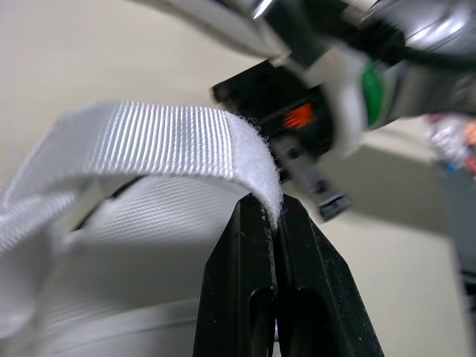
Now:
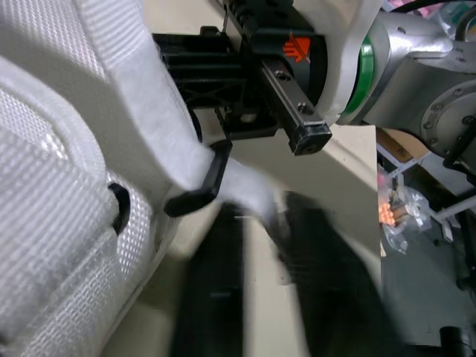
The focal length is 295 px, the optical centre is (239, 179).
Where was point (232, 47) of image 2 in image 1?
hidden
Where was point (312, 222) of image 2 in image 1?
on the gripper
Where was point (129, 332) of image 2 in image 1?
out of view
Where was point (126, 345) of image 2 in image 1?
out of view
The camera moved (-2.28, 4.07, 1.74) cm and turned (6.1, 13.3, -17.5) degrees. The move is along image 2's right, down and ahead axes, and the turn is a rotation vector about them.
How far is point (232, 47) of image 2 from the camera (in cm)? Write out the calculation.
In image 1: hidden, so can't triangulate
Depth by eye ≈ 12.9 cm
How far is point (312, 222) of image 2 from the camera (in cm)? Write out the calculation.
In image 1: it moves with the camera, so can't triangulate
Depth by eye ≈ 7.8 cm
